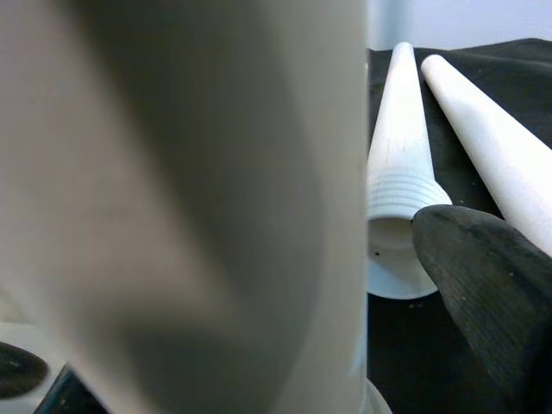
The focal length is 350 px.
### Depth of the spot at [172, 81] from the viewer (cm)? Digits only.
4.0

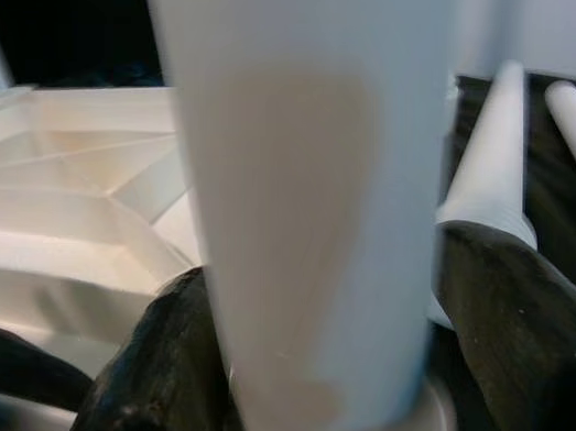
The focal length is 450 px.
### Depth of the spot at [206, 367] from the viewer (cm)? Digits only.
6.5

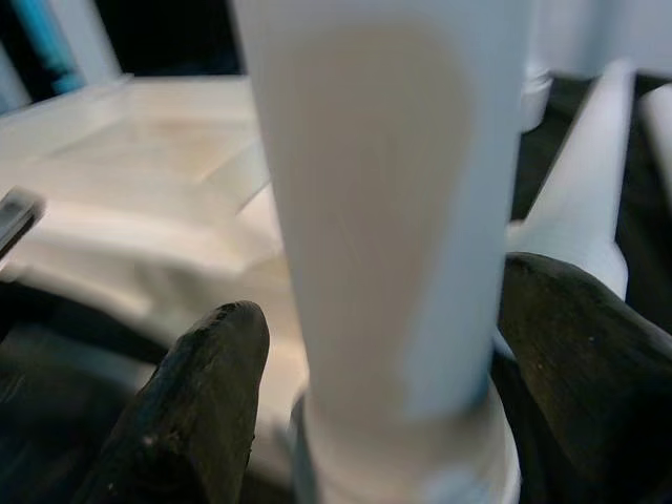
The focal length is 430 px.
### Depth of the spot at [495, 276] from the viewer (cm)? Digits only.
7.9

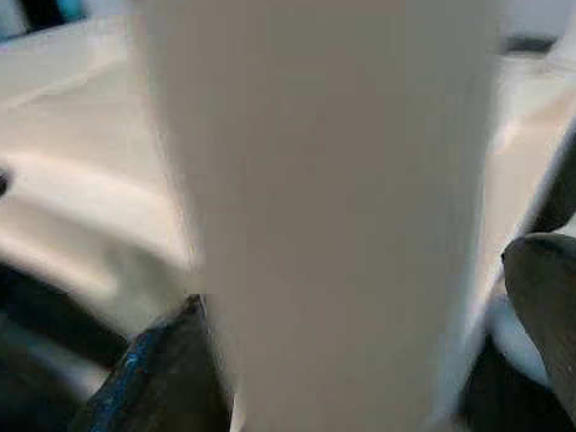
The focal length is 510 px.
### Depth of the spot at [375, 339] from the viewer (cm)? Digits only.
6.5

